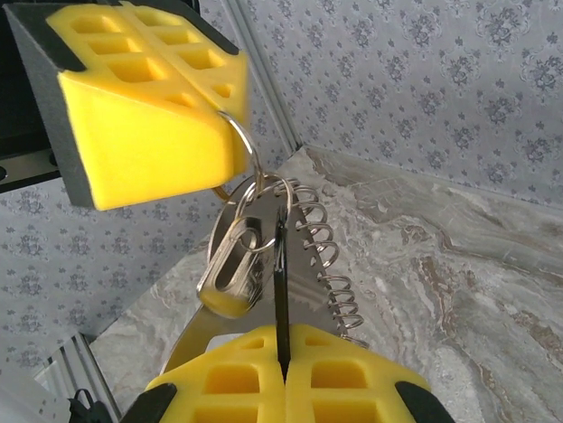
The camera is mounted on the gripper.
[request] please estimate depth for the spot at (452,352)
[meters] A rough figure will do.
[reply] approx. 0.49 m
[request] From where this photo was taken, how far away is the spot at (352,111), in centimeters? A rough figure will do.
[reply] approx. 79 cm
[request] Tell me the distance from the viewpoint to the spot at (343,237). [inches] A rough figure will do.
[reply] approx. 28 in
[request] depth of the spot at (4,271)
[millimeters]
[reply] approx. 664 mm
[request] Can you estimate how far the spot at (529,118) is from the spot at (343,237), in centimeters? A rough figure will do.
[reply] approx. 36 cm
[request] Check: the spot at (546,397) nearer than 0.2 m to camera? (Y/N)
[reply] N
